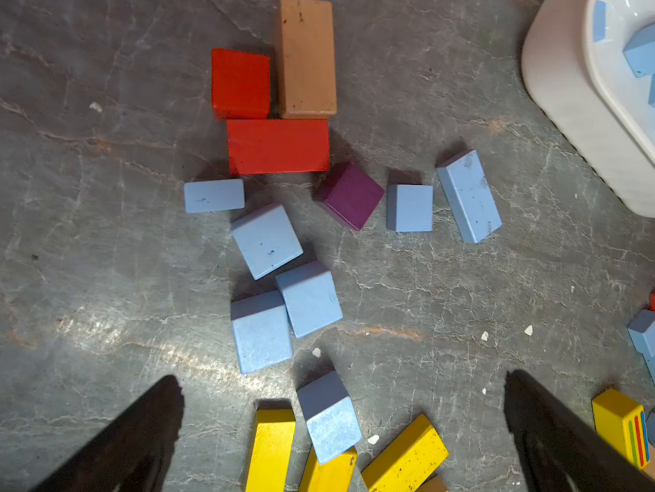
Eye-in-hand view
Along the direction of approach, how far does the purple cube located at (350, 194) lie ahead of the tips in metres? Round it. about 0.11 meters
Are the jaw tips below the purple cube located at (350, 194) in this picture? yes
